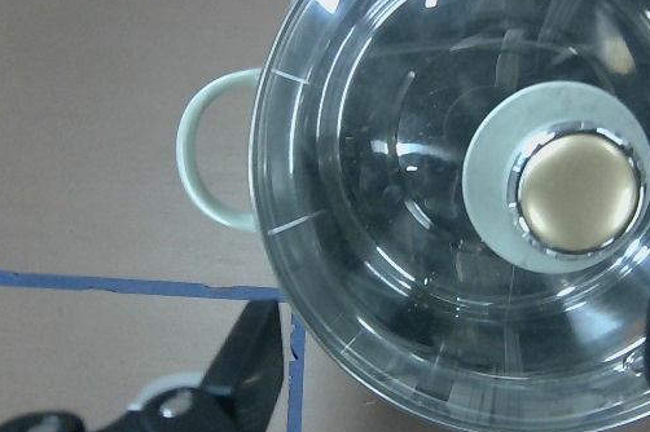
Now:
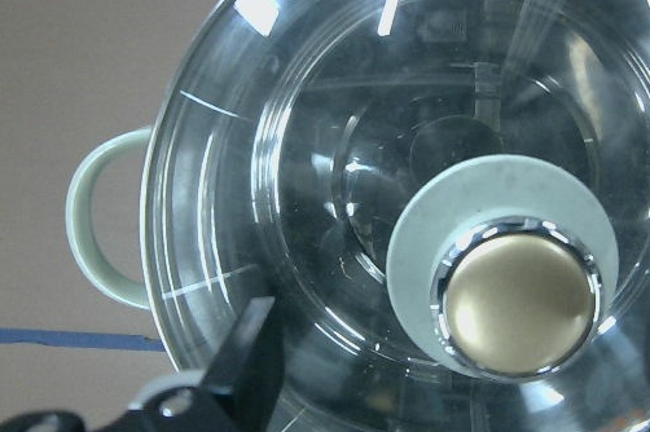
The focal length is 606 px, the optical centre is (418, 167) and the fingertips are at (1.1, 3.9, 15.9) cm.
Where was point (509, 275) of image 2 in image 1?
[571, 168]
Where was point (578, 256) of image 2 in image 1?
[625, 154]
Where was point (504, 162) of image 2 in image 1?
[562, 87]
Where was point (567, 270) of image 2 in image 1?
[617, 164]
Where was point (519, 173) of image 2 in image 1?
[574, 96]
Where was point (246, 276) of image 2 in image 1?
[323, 215]
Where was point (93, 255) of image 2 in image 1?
[200, 189]
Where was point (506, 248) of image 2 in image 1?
[568, 147]
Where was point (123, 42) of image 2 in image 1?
[198, 11]
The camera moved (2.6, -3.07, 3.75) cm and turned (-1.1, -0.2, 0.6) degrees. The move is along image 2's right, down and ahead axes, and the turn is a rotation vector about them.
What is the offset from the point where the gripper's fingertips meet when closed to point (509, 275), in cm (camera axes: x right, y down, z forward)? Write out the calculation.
Same point in image 1: (571, 168)
Lens distortion: small
Corrected for the turn = (571, 168) rotated by (1.1, 0.2, -0.6) degrees = (573, 155)
Disparity in y = 155 - 275 = -120 px
Pixels from centre = 155 - 167 = -12 px
Depth = (focal length * move down - pixels from centre * move ahead) / disparity = (606 * (-3.07) - (-12) * 3.75) / (-120) = (-1860.42 - (-45)) / (-120) = -1815.42 / (-120) = 15.1 cm
Right of the camera = (x - centre x) * depth / focal length = (509 - 418) * 15.1 / 606 = 2.3 cm
Down from the camera = (y - centre y) * depth / focal length = (275 - 167) * 15.1 / 606 = 2.7 cm
From the fingertips = (right, down, depth) - fingertips = (2.3, 2.7, 15.1) - (1.1, 3.9, 15.9) = (1.2, -1.2, -0.8) cm
Between the fingers? maybe
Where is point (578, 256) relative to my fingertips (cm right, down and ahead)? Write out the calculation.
Same point in image 1: (625, 154)
Lens distortion: small
Corrected for the turn = (625, 154) rotated by (1.1, 0.2, -0.6) degrees = (627, 140)
Disparity in y = 140 - 256 = -116 px
Pixels from centre = 140 - 167 = -27 px
Depth = (focal length * move down - pixels from centre * move ahead) / disparity = (606 * (-3.07) - (-27) * 3.75) / (-116) = (-1860.42 - (-101.25)) / (-116) = -1759.17 / (-116) = 15.2 cm
Right of the camera = (x - centre x) * depth / focal length = (578 - 418) * 15.2 / 606 = 4.0 cm
Down from the camera = (y - centre y) * depth / focal length = (256 - 167) * 15.2 / 606 = 2.2 cm
From the fingertips = (right, down, depth) - fingertips = (4.0, 2.2, 15.2) - (1.1, 3.9, 15.9) = (2.9, -1.7, -0.7) cm
Between the fingers? maybe
